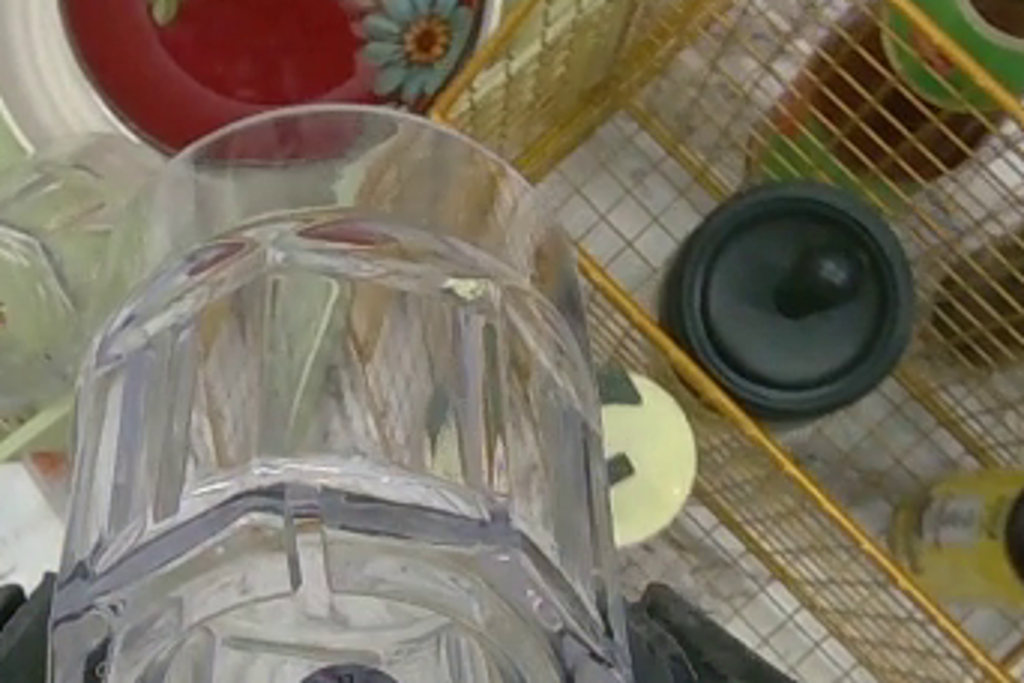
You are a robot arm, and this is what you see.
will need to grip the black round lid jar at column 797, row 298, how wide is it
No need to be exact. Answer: 6 cm.
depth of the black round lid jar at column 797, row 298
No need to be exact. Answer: 29 cm.
